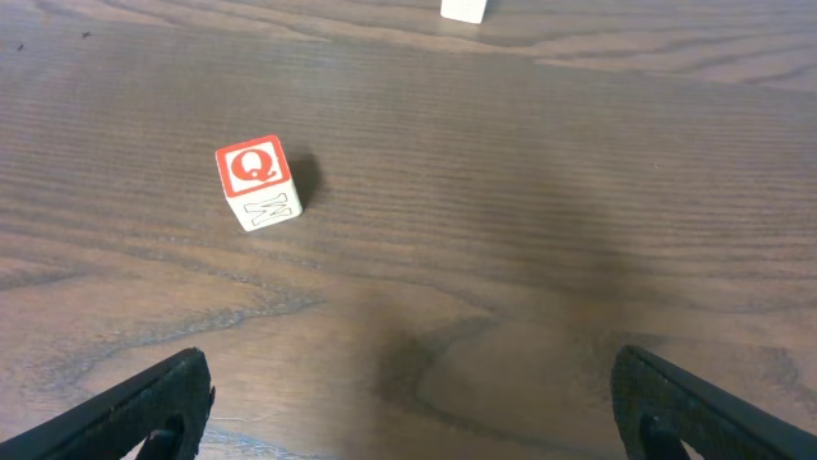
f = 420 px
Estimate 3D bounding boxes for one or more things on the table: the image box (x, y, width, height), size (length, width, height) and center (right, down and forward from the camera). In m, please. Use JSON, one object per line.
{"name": "white letter block", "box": [216, 135, 87, 96], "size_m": [0.032, 0.030, 0.030], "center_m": [-0.071, -0.020, 0.201]}

